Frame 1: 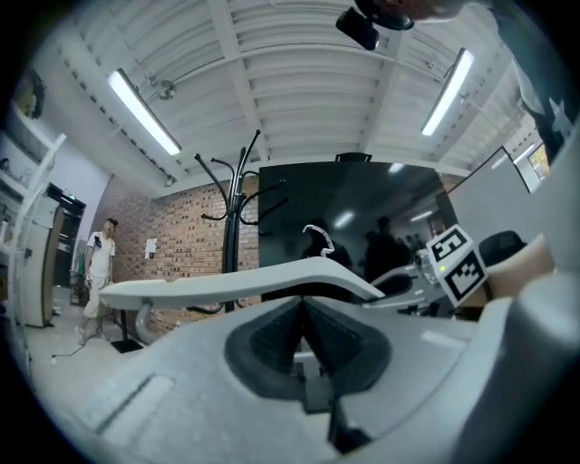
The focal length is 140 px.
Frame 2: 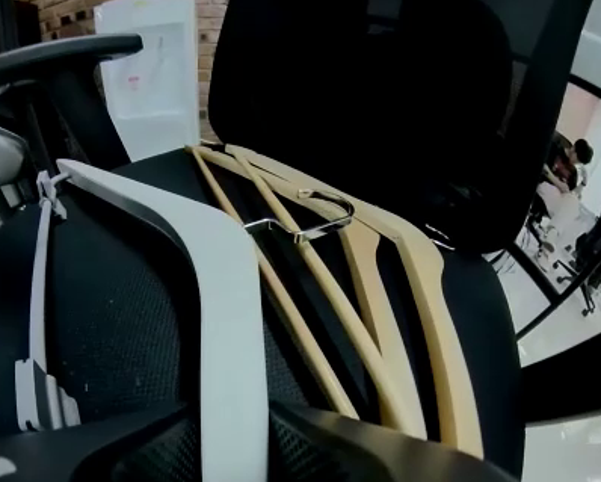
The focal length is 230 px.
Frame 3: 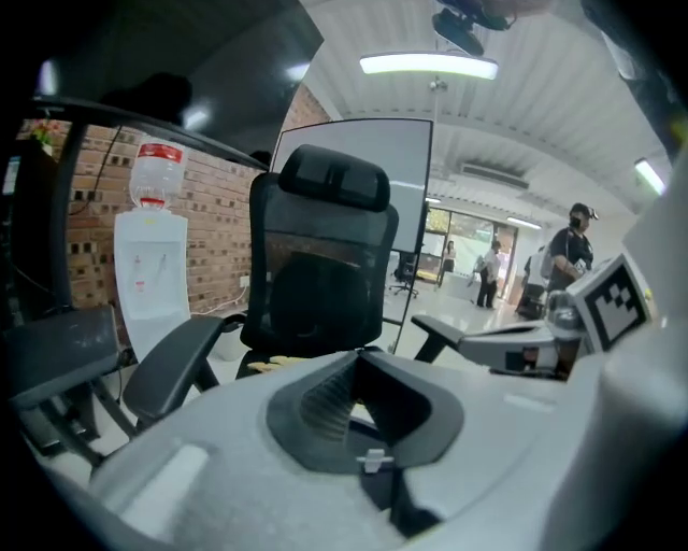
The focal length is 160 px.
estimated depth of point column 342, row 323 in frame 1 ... 6.3 cm.
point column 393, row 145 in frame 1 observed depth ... 158.8 cm.
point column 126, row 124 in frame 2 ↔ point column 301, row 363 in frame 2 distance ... 84.1 cm.
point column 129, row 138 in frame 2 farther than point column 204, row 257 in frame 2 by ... 48.6 cm.
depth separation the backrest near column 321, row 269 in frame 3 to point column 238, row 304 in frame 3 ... 68.8 cm.
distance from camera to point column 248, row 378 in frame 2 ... 8.0 cm.
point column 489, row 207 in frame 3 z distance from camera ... 377.2 cm.
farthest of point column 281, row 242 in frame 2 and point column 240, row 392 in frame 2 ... Point column 281, row 242 in frame 2.
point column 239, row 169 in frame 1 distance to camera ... 50.6 cm.
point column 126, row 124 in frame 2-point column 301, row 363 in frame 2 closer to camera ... Point column 301, row 363 in frame 2.
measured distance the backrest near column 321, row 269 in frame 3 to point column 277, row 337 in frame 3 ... 24.0 cm.
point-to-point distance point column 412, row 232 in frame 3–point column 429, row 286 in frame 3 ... 378.2 cm.
